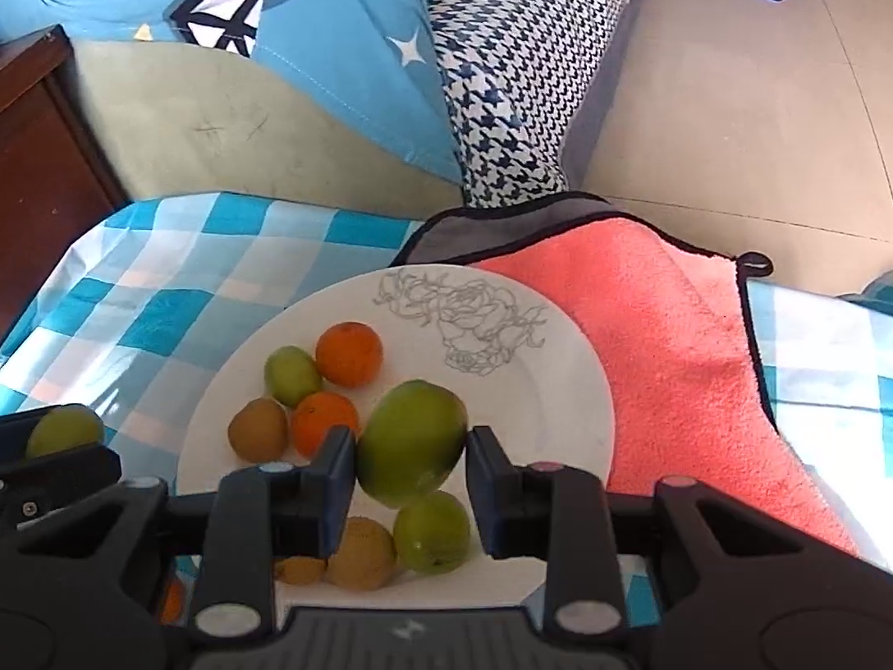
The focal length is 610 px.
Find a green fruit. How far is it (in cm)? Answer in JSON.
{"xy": [408, 450], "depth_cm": 13.6}
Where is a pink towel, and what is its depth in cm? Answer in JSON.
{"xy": [659, 309], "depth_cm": 26.0}
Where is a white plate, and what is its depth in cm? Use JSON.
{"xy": [472, 332], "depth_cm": 30.4}
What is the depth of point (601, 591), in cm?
6.1
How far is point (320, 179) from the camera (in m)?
0.417
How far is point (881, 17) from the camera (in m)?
1.118
